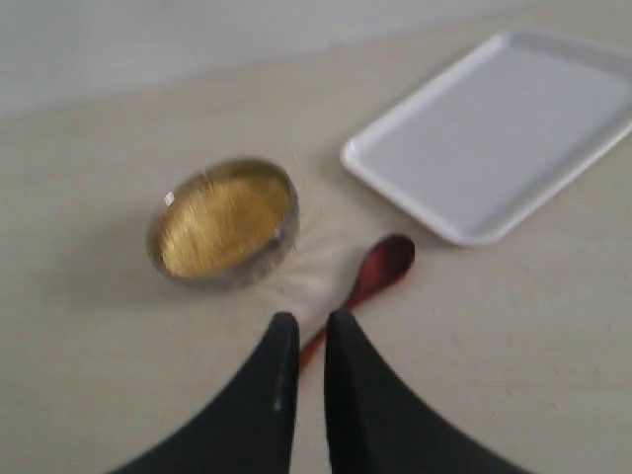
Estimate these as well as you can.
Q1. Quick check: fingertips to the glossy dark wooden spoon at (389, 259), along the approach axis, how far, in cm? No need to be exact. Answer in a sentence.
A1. To be level with the glossy dark wooden spoon at (389, 259), the gripper must still advance 25 cm.

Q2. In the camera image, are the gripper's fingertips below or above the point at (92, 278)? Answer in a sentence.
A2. In the camera image, the gripper's fingertips are below the point at (92, 278).

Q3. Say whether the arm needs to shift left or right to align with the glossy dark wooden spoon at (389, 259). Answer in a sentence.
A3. Relative to the end effector, the glossy dark wooden spoon at (389, 259) falls on the right.

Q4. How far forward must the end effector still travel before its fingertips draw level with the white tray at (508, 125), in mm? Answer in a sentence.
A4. The axial distance from the jaws to the white tray at (508, 125) is 357 mm.

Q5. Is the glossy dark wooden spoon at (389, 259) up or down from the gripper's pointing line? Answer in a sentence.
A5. For pointing at the glossy dark wooden spoon at (389, 259), the required vertical shift in the tool frame is down.

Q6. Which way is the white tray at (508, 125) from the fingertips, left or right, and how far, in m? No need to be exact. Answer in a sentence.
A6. The off-center distance of the white tray at (508, 125) from the gripper centerline is 0.19 m right.

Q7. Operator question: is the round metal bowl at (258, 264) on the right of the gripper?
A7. no

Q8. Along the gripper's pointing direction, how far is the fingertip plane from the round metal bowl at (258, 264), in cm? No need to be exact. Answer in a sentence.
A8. The remaining forward travel before the fingers are even with the round metal bowl at (258, 264) is 24 cm.

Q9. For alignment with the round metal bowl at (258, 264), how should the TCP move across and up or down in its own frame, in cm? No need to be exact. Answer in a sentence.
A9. To center the round metal bowl at (258, 264) on the tool axis, the gripper moves 4 cm left and 10 cm down.

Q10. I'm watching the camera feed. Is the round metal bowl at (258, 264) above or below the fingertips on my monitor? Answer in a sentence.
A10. In the photo, the round metal bowl at (258, 264) is above the fingertips.

